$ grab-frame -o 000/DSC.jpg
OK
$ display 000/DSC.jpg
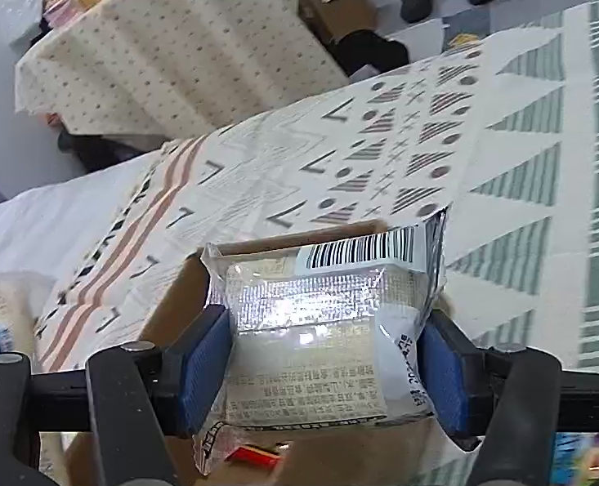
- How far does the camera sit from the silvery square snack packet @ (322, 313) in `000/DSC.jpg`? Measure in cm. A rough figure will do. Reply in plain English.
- That's 13 centimetres.
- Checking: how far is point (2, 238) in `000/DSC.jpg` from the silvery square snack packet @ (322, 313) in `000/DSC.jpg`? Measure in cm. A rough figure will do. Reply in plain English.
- Best guess: 116 centimetres.
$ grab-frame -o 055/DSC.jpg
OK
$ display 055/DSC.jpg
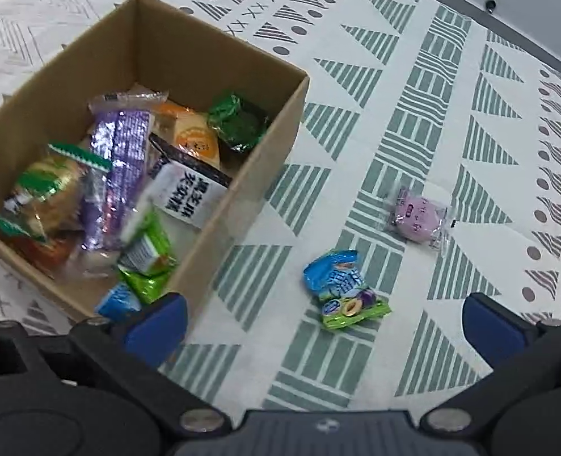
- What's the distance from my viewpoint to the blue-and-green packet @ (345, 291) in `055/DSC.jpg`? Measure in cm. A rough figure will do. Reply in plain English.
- It's roughly 28 centimetres from the lens.
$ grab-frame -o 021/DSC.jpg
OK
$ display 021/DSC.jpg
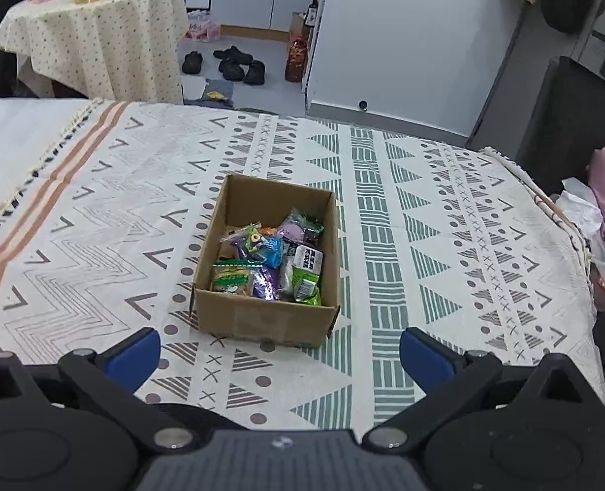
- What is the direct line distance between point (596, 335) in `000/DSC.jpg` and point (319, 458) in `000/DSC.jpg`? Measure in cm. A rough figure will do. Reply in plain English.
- The distance is about 16 centimetres.
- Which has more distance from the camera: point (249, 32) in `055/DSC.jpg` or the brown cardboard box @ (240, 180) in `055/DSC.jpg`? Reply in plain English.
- Point (249, 32) in `055/DSC.jpg` is the more distant one.
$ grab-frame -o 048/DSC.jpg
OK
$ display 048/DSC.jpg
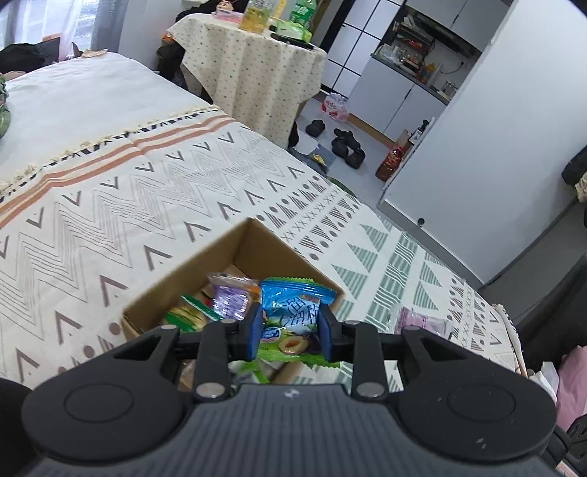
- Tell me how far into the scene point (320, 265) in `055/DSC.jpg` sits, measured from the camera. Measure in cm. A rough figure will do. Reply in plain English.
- Approximately 30 centimetres.
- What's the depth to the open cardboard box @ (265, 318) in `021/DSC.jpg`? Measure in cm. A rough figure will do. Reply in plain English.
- The camera is 38 centimetres from the open cardboard box @ (265, 318) in `021/DSC.jpg`.
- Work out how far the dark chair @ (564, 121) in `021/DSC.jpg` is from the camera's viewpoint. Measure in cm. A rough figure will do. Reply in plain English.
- Its depth is about 75 centimetres.
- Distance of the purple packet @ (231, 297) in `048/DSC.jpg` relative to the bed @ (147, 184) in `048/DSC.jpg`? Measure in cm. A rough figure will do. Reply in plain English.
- 29 centimetres or so.
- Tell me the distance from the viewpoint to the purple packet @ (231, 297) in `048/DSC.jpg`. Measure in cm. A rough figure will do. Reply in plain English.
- The purple packet @ (231, 297) in `048/DSC.jpg` sits about 31 centimetres away.
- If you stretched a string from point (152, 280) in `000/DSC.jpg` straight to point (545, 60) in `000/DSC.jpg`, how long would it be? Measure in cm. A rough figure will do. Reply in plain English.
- They're about 46 centimetres apart.
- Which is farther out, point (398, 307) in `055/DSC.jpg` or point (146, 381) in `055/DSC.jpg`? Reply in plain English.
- That would be point (398, 307) in `055/DSC.jpg`.
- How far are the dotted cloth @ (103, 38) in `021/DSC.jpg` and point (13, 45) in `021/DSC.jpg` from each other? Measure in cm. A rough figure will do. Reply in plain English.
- approx 29 centimetres
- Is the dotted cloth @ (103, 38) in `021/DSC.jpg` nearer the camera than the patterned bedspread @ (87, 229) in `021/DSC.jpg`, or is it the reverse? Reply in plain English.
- The patterned bedspread is in front.
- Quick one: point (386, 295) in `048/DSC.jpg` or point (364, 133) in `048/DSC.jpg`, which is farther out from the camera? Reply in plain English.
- The farther one is point (364, 133) in `048/DSC.jpg`.
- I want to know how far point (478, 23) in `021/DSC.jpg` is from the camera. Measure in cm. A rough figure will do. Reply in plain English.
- It's 137 centimetres away.
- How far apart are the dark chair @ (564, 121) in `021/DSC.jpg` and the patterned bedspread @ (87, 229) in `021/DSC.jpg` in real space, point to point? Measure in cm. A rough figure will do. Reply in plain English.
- It's about 111 centimetres.
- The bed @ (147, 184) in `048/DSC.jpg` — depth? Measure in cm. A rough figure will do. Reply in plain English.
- Approximately 44 centimetres.
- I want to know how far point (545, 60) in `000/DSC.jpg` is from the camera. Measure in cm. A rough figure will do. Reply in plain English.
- That's 51 centimetres.
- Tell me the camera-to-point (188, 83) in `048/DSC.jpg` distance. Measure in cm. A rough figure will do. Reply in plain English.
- Around 110 centimetres.
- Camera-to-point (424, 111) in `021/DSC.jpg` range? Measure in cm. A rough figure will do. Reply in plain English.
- Maybe 178 centimetres.
